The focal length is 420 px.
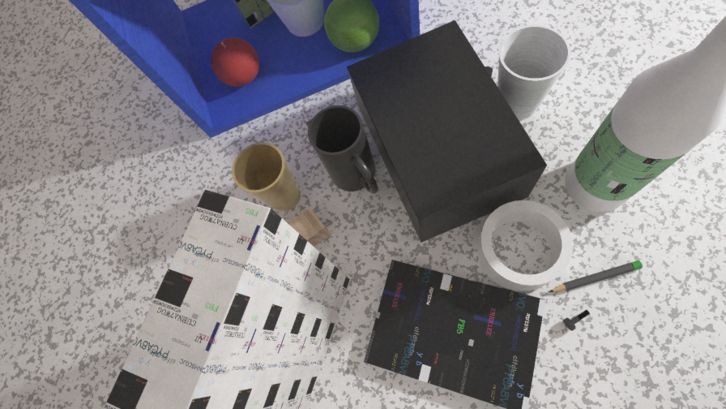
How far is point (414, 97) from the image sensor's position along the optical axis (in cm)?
49.9

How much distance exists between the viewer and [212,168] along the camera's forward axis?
629mm

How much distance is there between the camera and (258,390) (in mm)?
335

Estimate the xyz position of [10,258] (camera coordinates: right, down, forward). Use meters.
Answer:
(-0.537, 0.082, 0.633)

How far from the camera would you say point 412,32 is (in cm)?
60.2

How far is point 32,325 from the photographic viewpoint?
0.589m

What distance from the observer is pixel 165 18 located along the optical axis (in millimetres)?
628

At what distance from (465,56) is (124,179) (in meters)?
0.535

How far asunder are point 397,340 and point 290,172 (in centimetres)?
24.4

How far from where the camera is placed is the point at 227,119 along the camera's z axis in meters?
0.640

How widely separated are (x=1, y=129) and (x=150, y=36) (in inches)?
16.38

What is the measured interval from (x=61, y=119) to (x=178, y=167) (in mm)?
257

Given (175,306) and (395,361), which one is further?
(395,361)

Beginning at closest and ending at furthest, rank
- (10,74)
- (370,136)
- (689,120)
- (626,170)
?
(689,120), (626,170), (370,136), (10,74)

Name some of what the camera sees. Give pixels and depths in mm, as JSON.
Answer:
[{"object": "pencil", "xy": [599, 277], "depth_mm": 484}, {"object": "mug", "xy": [337, 137], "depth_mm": 557}, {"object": "cube", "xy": [310, 227], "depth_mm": 534}, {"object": "book", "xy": [457, 334], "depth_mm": 483}]

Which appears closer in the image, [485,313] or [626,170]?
[626,170]

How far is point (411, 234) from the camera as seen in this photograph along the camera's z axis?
21.48 inches

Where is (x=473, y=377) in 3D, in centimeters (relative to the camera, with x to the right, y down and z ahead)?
(12.4, 19.3, 46.5)
